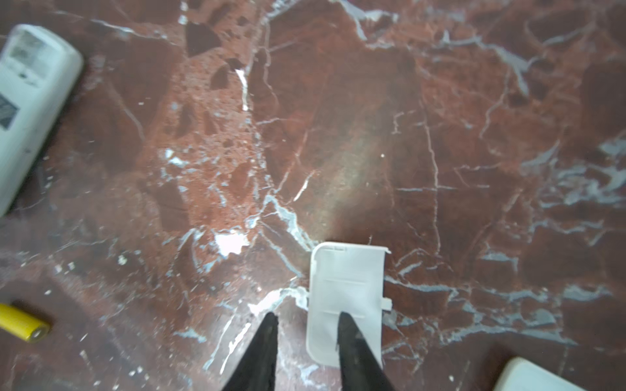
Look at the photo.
the white remote control left or right of hand	left
camera-to-white remote control distance	153 mm
vertical error from the gripper's centerline to the white remote control, wrist view	up by 90 mm
